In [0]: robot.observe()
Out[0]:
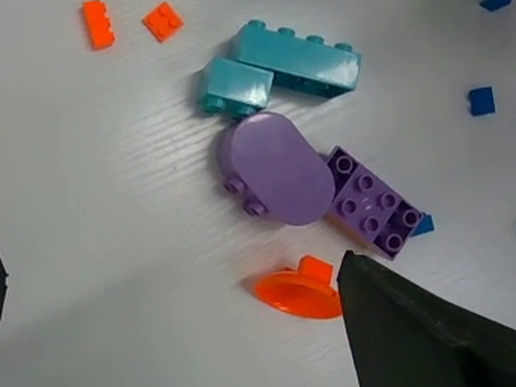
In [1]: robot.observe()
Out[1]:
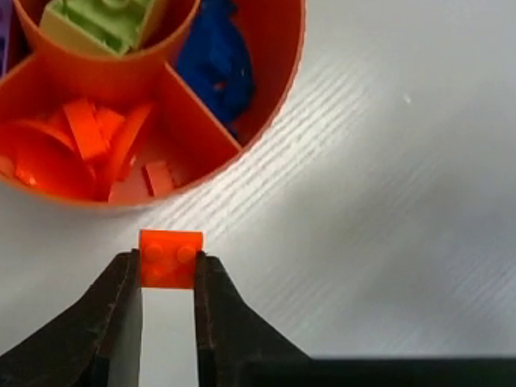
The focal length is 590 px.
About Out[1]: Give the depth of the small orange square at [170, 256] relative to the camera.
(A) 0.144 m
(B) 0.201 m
A
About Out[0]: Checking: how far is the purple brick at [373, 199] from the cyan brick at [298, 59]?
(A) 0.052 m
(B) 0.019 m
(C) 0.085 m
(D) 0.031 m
C
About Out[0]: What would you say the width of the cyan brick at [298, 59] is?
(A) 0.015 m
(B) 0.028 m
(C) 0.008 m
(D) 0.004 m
B
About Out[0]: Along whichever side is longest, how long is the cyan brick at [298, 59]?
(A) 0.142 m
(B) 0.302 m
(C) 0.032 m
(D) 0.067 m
D
